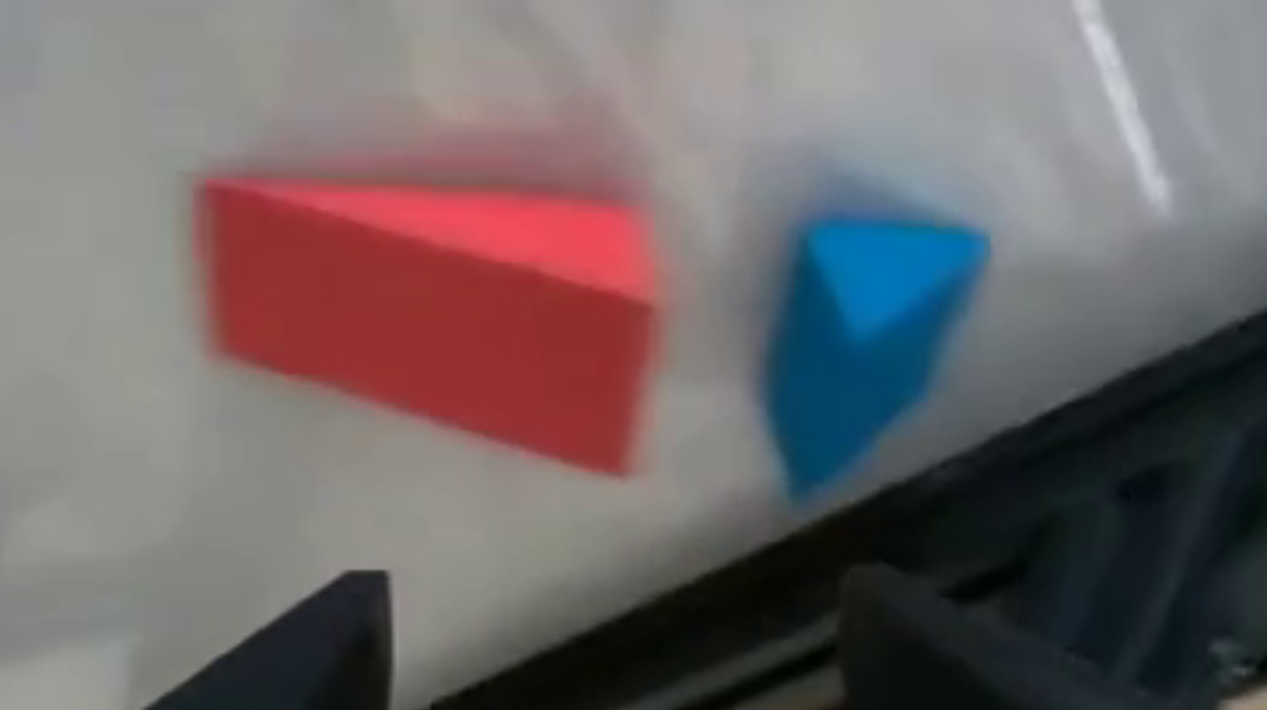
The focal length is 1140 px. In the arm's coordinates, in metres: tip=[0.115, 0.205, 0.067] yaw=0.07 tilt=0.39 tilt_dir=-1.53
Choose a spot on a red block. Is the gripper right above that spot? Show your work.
Red block: pixel (460, 302)
Spot straight below the gripper: (623, 268)
Error right in the image ≈ -0.022 m
Error up in the image ≈ -0.007 m
Image right, in the arm's axes = (cos(yaw), sin(yaw)) = (cos(0.07), sin(0.07)) = (0.998, 0.070)
Image up, in the arm's axes = (-sin(yaw), cos(yaw)) = (-0.070, 0.998)
Move = error right × image right + error up × image up = -0.022 × (0.998, 0.070) + (-0.007) × (-0.070, 0.998) = (-0.021, -0.009) m
Target = tip + move = (0.115, 0.205) + (-0.021, -0.009) = (0.094, 0.196) m
Distance to move = √((-0.021)² + (-0.009)²) = 0.023 m
Lined up (within 0.02 m)? 0.023 ≥ 0.02, so no
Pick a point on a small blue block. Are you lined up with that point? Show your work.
Small blue block: pixel (880, 271)
Spot straight below the gripper: (623, 268)
Error right in the image ≈ 0.036 m
Error up in the image ≈ -0.004 m
Image right, in the arm's axes = (cos(yaw), sin(yaw)) = (cos(0.07), sin(0.07)) = (0.998, 0.070)
Image up, in the arm's axes = (-sin(yaw), cos(yaw)) = (-0.070, 0.998)
Move = error right × image right + error up × image up = 0.036 × (0.998, 0.070) + (-0.004) × (-0.070, 0.998) = (0.036, -0.001) m
Target = tip + move = (0.115, 0.205) + (0.036, -0.001) = (0.151, 0.204) m
Distance to move = √(0.036² + (-0.001)²) = 0.036 m
Lined up (within 0.02 m)? 0.036 ≥ 0.02, so no
